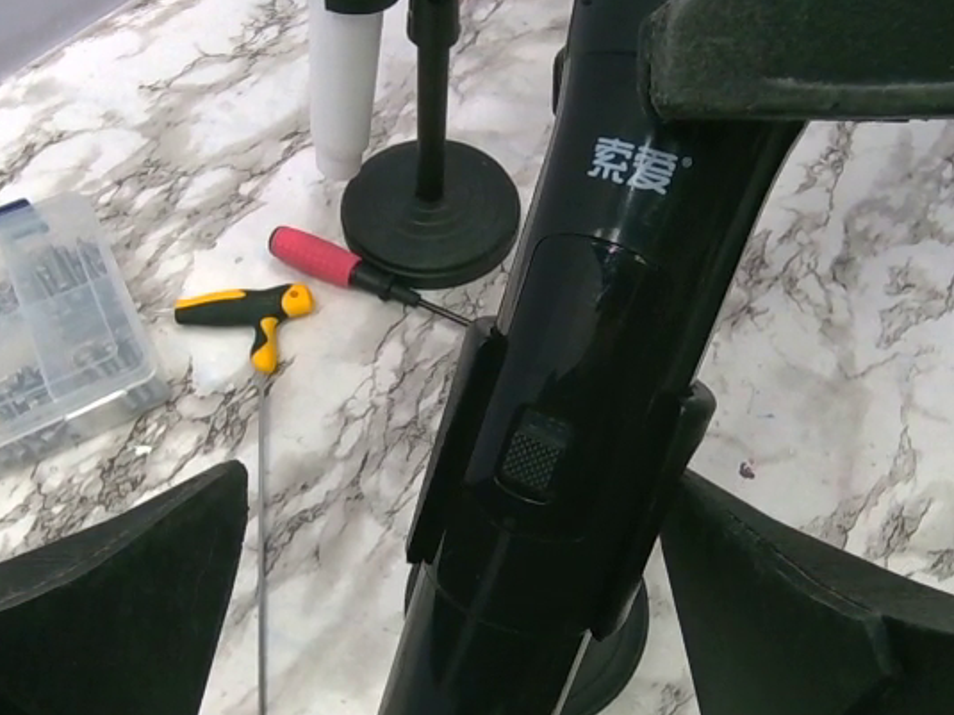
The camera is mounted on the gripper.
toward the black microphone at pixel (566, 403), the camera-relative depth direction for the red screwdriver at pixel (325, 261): closer
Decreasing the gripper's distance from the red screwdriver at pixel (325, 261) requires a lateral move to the left.
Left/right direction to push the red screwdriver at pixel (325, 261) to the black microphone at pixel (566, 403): right.
